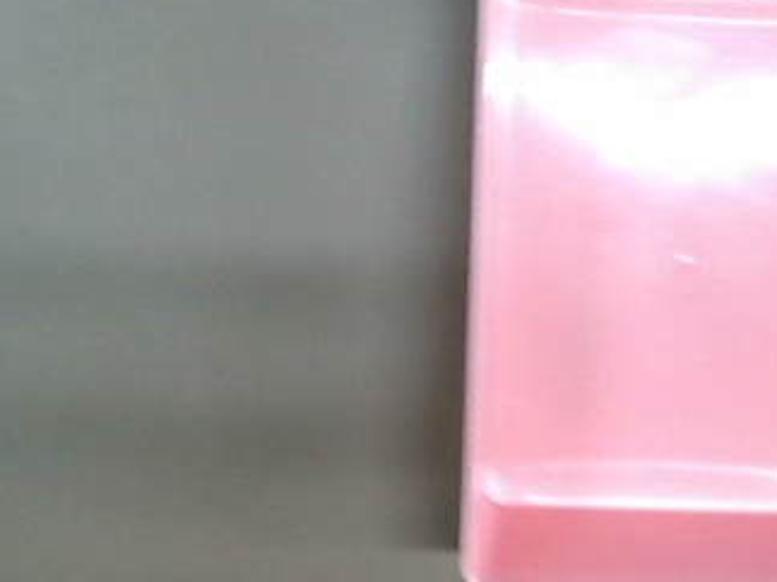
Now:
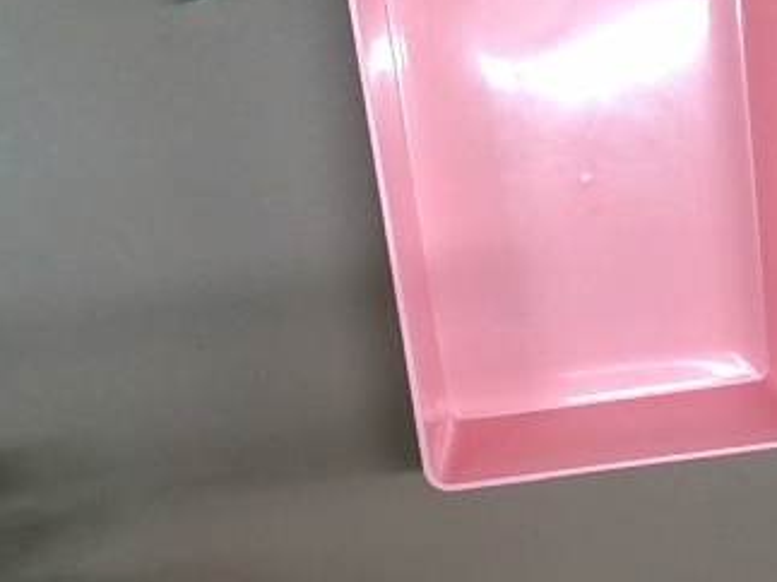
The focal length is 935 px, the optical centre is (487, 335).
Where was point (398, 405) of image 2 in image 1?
[429, 473]
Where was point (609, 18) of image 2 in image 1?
[746, 88]
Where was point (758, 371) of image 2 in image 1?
out of view
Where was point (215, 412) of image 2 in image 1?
[220, 447]
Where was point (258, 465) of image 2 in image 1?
[258, 514]
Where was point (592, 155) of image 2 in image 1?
[699, 234]
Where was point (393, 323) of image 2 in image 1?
[442, 382]
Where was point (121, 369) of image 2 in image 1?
[122, 380]
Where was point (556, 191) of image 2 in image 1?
[652, 267]
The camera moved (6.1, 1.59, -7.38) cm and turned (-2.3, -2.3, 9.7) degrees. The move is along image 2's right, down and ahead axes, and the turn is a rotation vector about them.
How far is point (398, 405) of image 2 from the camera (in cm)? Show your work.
Same point in image 1: (429, 473)
Lens distortion: small
With the camera's turn undone = (429, 473) rotated by (2.3, 2.3, -9.7) degrees = (487, 439)
Disparity in x = 487 - 398 = 89 px
Pixels from centre = 487 - 487 = 0 px
Depth = (focal length * move right - pixels from centre * move ahead) / disparity = (935 * 6.1 - 0 * (-7.38)) / 89 = (5703.5 - 0) / 89 = 5703.5 / 89 = 64.1 cm
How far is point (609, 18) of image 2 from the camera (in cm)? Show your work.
Same point in image 1: (746, 88)
Lens distortion: small
With the camera's turn undone = (746, 88) rotated by (2.3, 2.3, -9.7) degrees = (740, 0)
Disparity in x = 740 - 609 = 131 px
Pixels from centre = 740 - 487 = 253 px
Depth = (focal length * move right - pixels from centre * move ahead) / disparity = (935 * 6.1 - 253 * (-7.38)) / 131 = (5703.5 - (-1867.14)) / 131 = 7570.64 / 131 = 57.8 cm
